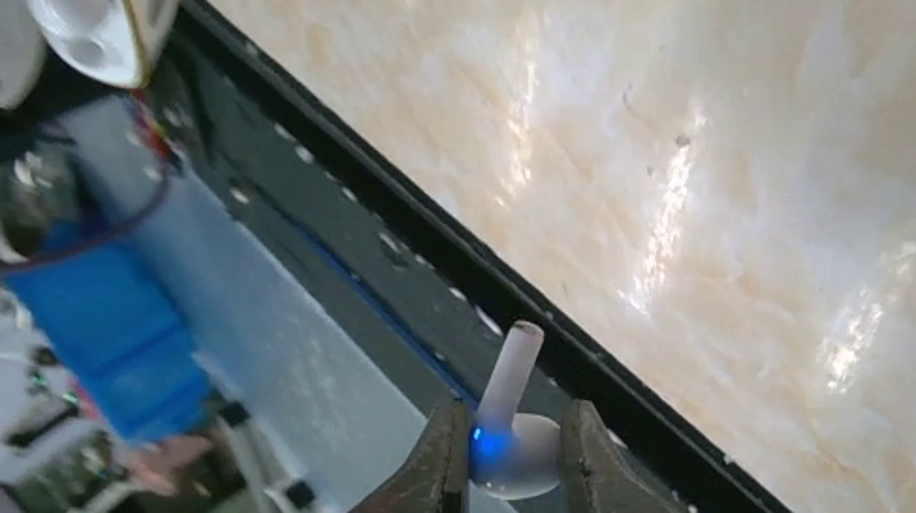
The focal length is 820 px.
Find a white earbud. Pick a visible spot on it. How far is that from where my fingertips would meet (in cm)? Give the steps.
Where the fingertips would meet: pixel (524, 417), depth ≈ 14.9 cm
White earbud: pixel (514, 444), depth ≈ 13.8 cm
Forward = object depth - fingertip depth = 13.8 - 14.9 = -1.1 cm
Right of the fingertips ≈ -0.1 cm
Down from the fingertips ≈ 0.3 cm
Distance = √(forward² + right² + down²) = √((-1.1)² + (-0.1)² + 0.3²) = 1.1 cm
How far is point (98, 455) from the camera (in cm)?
327.0
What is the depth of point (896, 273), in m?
0.166
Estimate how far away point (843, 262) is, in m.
0.174
